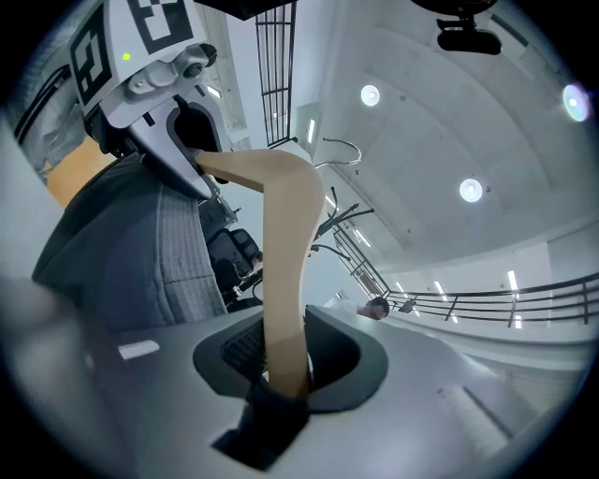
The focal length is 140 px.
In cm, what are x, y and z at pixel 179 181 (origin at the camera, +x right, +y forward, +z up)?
(-10.1, 9.5, 4.7)

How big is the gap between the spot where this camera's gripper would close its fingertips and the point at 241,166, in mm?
124

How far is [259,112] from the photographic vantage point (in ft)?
9.03

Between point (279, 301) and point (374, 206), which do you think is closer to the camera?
point (279, 301)

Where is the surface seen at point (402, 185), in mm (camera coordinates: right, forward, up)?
(3554, 3977, 1716)

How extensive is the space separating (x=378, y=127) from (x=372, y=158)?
3.669 feet

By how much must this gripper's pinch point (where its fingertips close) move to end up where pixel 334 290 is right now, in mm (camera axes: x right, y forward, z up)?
(795, 2755, -1111)

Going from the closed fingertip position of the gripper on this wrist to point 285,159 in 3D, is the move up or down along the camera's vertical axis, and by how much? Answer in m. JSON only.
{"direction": "up", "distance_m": 0.120}

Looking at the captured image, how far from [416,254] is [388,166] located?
3.46 metres

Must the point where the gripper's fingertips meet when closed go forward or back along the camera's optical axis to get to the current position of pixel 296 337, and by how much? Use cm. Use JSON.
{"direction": "back", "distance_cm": 2.5}

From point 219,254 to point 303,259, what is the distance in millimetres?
1476

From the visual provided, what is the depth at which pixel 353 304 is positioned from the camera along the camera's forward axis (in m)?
1.23

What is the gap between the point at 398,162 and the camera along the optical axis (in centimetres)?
365.8

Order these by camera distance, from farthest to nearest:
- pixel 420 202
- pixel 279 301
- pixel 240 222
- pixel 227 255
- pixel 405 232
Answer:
pixel 405 232
pixel 420 202
pixel 240 222
pixel 227 255
pixel 279 301

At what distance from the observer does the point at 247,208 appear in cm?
293.2

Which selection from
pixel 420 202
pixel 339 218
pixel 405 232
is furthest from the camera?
pixel 405 232

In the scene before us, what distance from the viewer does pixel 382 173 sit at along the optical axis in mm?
4380

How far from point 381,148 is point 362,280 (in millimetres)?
4609

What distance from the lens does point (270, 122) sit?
3192mm

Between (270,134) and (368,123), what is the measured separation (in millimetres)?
3136

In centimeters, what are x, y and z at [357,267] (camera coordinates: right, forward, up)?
(208.5, 469.2, -108.6)

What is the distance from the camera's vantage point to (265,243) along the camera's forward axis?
9.7 cm

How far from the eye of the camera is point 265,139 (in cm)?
353.0

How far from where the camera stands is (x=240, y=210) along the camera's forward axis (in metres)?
2.87

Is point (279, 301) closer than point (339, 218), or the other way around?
point (279, 301)

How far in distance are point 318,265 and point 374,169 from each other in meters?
4.22

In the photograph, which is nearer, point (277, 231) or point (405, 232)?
point (277, 231)
